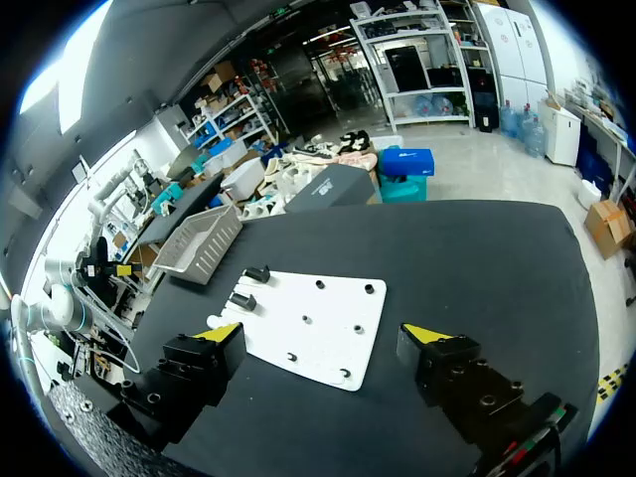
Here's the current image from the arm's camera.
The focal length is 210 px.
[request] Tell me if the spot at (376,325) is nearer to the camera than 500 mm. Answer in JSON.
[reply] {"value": true}
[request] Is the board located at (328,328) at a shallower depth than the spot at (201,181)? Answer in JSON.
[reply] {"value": true}
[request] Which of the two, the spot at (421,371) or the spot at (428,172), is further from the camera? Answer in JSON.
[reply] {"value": "spot at (428,172)"}
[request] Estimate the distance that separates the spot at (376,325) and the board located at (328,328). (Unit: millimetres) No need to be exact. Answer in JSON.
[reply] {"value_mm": 67}
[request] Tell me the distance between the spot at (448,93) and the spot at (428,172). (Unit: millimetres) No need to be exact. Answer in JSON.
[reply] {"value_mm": 2050}
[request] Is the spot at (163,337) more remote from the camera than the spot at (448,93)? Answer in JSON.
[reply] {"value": false}
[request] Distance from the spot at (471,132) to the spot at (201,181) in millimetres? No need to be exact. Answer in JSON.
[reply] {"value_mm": 4158}
